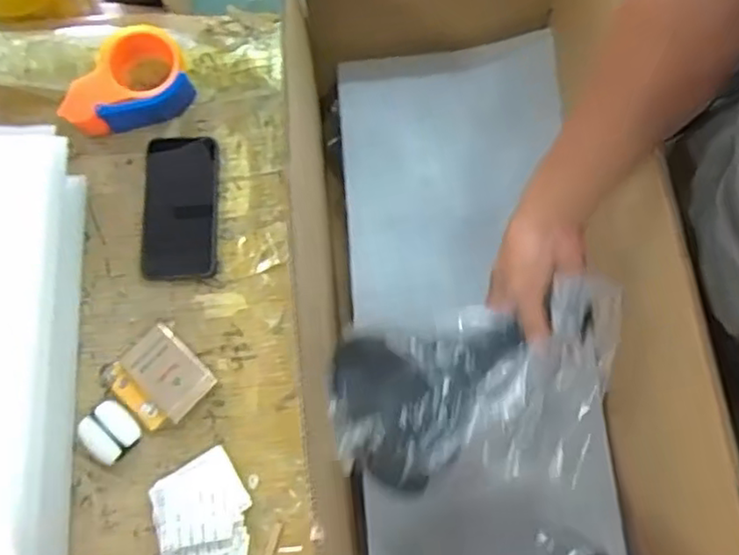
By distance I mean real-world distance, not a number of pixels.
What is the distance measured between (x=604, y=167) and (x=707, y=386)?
22.7cm

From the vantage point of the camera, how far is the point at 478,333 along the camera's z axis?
614mm

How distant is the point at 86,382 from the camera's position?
0.670 m

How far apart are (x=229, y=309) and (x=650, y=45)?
0.464 m

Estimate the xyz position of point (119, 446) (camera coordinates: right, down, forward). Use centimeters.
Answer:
(-24.2, 16.4, 62.6)

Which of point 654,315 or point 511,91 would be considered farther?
point 511,91

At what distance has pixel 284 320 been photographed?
0.675m

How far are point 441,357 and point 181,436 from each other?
0.908 ft

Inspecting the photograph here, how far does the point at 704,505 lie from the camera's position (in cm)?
59.5

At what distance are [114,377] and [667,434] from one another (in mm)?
556

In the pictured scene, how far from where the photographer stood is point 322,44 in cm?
82.8

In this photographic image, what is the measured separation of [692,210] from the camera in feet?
1.819

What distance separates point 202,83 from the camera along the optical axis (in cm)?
75.0

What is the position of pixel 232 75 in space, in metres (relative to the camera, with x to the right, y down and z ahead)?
(-0.160, -0.235, 0.754)

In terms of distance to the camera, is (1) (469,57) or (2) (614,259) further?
(1) (469,57)

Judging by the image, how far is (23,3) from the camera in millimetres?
771

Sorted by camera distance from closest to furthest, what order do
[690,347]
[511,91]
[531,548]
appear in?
1. [690,347]
2. [531,548]
3. [511,91]

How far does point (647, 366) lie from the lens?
0.639 meters

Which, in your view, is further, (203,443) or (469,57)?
(469,57)

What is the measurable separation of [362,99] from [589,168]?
0.357 metres

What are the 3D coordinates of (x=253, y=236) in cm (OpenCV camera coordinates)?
(-12.8, -4.5, 71.0)

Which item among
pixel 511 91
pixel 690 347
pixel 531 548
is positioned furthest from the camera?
pixel 511 91

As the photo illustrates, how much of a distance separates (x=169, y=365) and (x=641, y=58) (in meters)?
0.503
